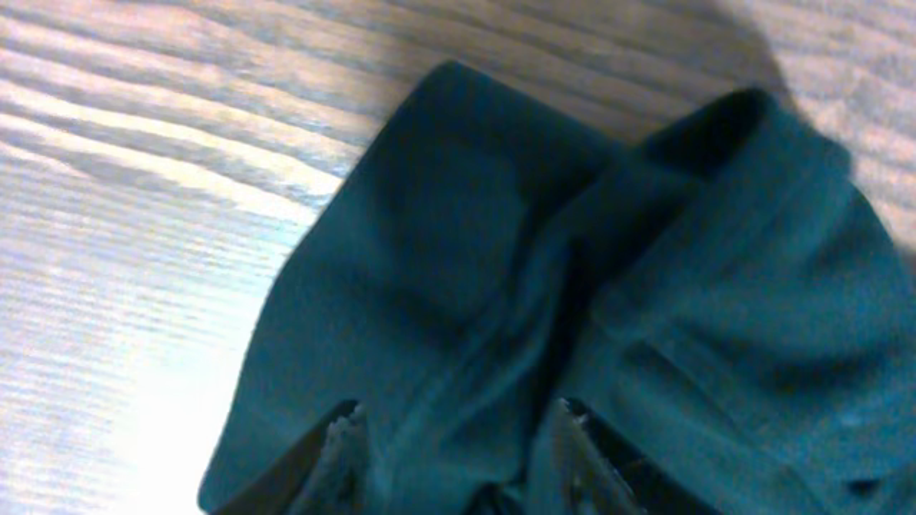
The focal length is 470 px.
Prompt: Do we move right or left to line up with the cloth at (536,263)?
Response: Right, as far as I can tell.

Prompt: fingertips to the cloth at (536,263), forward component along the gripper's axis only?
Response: About 2.3in, forward only.

